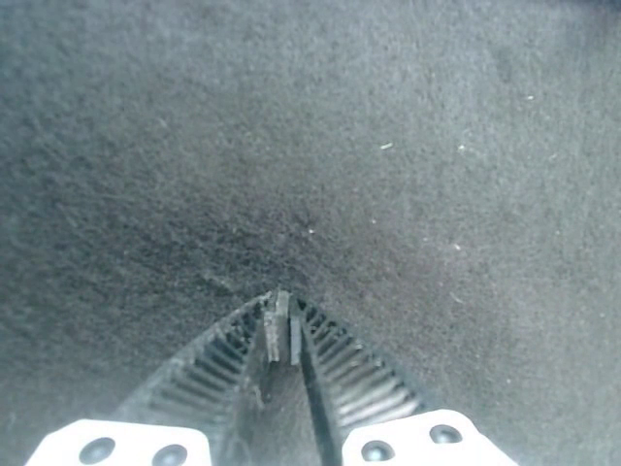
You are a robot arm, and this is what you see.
1. Report the depth value at point x=226, y=113. A rough figure will do.
Approx. 123mm.
2. Compare point x=52, y=197 with point x=562, y=425: which one is closer to the camera?
Point x=52, y=197.
3. Is point x=393, y=113 or point x=478, y=271 the nearer one?
Point x=393, y=113.
4. From where this photo was taken, how far away is point x=404, y=319? A rough figure will do.
Approx. 138mm.
5. What's the straight distance from point x=226, y=113 over to point x=404, y=319? A rough figure will do.
Approx. 82mm.
